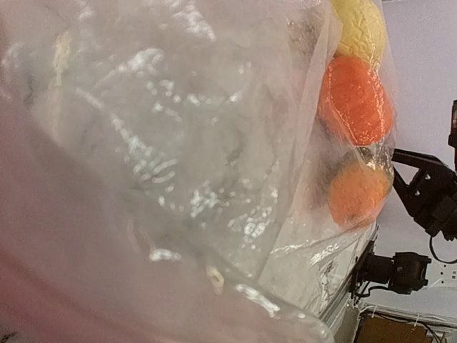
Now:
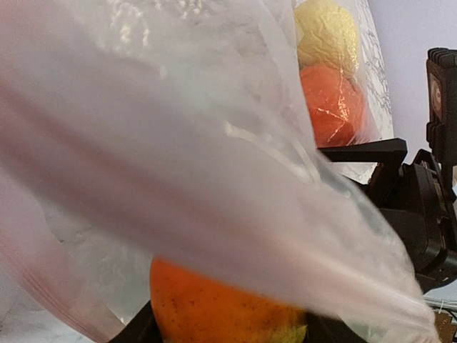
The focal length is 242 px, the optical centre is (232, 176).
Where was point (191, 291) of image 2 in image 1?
moved
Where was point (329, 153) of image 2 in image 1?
moved
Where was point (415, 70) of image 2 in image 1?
[406, 87]
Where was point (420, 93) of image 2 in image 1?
[409, 111]
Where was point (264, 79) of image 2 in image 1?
[285, 86]
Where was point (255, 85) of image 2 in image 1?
[276, 92]
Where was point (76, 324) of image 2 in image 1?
out of view
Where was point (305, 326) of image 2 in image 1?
on the gripper
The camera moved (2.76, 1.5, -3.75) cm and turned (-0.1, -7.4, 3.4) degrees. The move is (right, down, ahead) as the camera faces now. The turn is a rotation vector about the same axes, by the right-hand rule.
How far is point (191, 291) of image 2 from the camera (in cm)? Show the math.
Same point in image 1: it moved, so can't triangulate
Depth by eye ≈ 6.5 cm
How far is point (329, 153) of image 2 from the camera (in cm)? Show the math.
Same point in image 1: it moved, so can't triangulate
Depth by eye ≈ 16.7 cm
